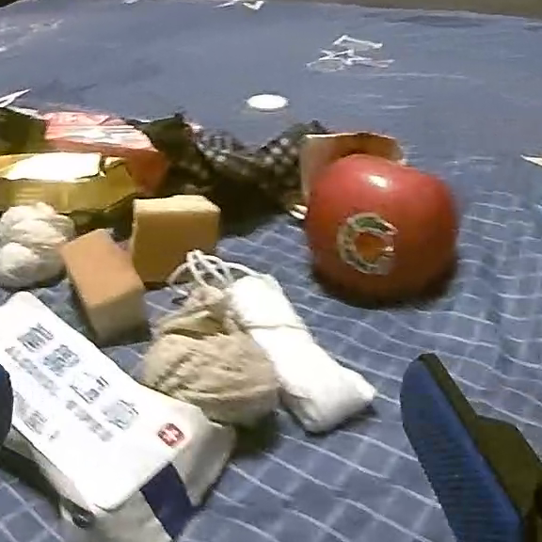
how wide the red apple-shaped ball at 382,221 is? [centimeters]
7.6cm
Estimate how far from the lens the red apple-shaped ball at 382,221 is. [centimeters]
26.1cm
